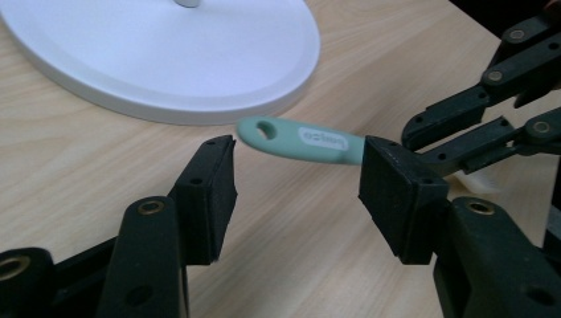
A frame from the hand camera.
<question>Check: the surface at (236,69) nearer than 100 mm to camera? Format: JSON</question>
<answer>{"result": false}</answer>
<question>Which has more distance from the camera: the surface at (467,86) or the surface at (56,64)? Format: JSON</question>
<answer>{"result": "surface at (467,86)"}</answer>
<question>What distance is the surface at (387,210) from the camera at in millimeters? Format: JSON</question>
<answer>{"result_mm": 86}</answer>
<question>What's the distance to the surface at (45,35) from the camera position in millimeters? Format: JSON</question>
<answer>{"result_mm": 152}</answer>
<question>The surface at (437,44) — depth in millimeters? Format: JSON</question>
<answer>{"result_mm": 328}</answer>
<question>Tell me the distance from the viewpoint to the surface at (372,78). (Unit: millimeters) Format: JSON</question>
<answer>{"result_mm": 249}</answer>
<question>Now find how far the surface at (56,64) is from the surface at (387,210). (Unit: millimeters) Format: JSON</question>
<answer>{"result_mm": 169}</answer>
